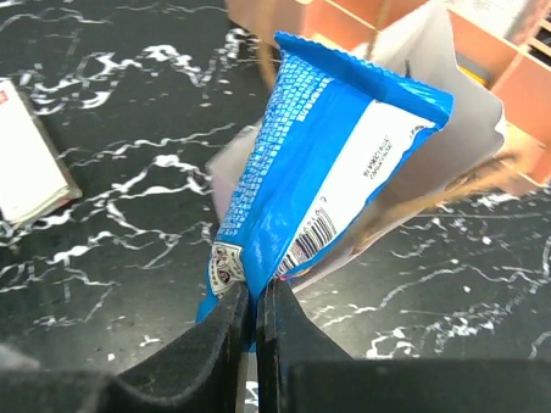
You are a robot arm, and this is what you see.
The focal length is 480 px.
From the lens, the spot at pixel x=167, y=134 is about 445 millimetres away.
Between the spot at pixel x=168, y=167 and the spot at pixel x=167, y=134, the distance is 31 millimetres.
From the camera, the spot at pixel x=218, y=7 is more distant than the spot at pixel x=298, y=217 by 335 millimetres.
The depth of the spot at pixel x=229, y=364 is 96 millimetres.
